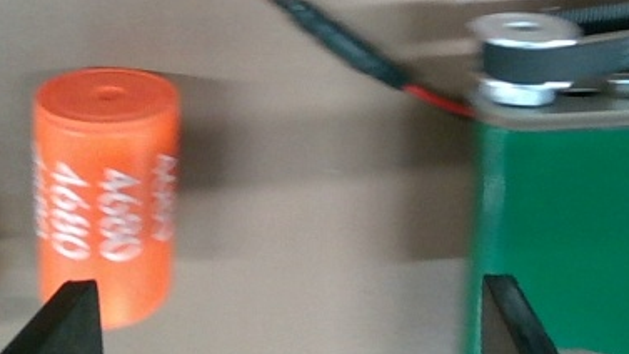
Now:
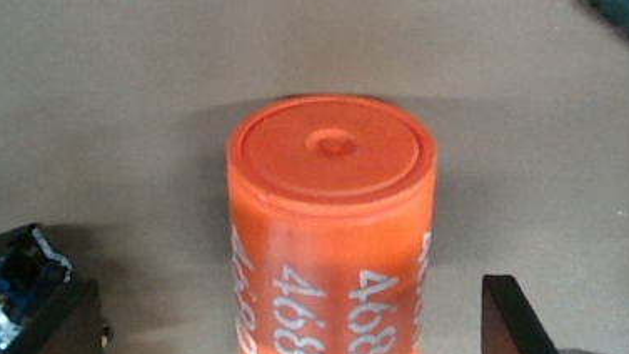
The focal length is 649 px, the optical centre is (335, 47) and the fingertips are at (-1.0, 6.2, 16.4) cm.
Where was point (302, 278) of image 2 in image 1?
[72, 172]
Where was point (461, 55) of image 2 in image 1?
[213, 48]
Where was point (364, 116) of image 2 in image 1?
[137, 80]
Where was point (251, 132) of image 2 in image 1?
[57, 84]
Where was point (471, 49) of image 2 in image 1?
[219, 44]
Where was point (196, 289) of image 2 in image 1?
[20, 210]
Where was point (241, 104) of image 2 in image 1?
[58, 70]
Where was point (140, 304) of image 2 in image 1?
out of view
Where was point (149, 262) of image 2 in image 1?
out of view
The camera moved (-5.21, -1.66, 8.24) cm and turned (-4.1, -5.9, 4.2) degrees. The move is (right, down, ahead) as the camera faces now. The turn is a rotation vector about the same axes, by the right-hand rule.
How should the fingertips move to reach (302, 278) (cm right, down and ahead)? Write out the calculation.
Same point in image 1: (72, 172)
Lens distortion: small
With the camera's turn undone = (72, 172) rotated by (4.1, 5.9, -4.2) degrees = (157, 137)
Shift in x = 157 - 302 = -145 px
Pixels from centre = 157 - 335 = -178 px
Depth = (focal length × move right - pixels from centre × move ahead) / shift = (649 × (-5.21) - (-178) × 8.24) / (-145) = (-3381.29 - (-1466.72)) / (-145) = -1914.57 / (-145) = 13.2 cm
Right of the camera = (x - centre x) × depth / focal length = (302 - 335) × 13.2 / 649 = -0.7 cm
Down from the camera = (y - centre y) × depth / focal length = (278 - 47) × 13.2 / 649 = 4.7 cm
Offset = (right, down, depth) - fingertips = (-0.7, 4.7, 13.2) - (-1.0, 6.2, 16.4) = (0.3, -1.5, -3.2) cm
Between the fingers? maybe
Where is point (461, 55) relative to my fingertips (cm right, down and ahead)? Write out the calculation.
Same point in image 1: (213, 48)
Lens distortion: small
With the camera's turn undone = (213, 48) rotated by (4.1, 5.9, -4.2) degrees = (280, 8)
Shift in x = 280 - 461 = -181 px
Pixels from centre = 280 - 335 = -55 px
Depth = (focal length × move right - pixels from centre × move ahead) / shift = (649 × (-5.21) - (-55) × 8.24) / (-181) = (-3381.29 - (-453.2)) / (-181) = -2928.09 / (-181) = 16.2 cm
Right of the camera = (x - centre x) × depth / focal length = (461 - 335) × 16.2 / 649 = 3.1 cm
Down from the camera = (y - centre y) × depth / focal length = (55 - 47) × 16.2 / 649 = 0.2 cm
Offset = (right, down, depth) - fingertips = (3.1, 0.2, 16.2) - (-1.0, 6.2, 16.4) = (4.1, -6.0, -0.2) cm
Between the fingers? no
